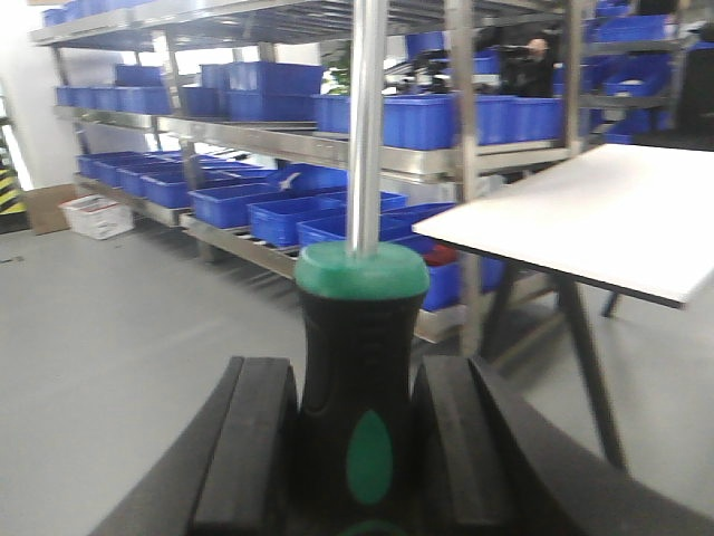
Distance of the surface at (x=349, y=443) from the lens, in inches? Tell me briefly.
The z-distance from the camera to the surface at (x=349, y=443) is 3.3 in.
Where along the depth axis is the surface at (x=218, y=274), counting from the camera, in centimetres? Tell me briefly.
The surface at (x=218, y=274) is at a depth of 310.4 cm.
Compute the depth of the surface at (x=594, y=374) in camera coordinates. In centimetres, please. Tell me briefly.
The range from the camera to the surface at (x=594, y=374) is 128.9 cm.
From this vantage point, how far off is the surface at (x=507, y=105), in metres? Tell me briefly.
In this image, the depth of the surface at (x=507, y=105) is roughly 1.783 m.
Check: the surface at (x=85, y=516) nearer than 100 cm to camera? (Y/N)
N.
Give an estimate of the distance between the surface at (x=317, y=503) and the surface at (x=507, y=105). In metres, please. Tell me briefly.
The distance separating the surface at (x=317, y=503) and the surface at (x=507, y=105) is roughly 1.849 m.
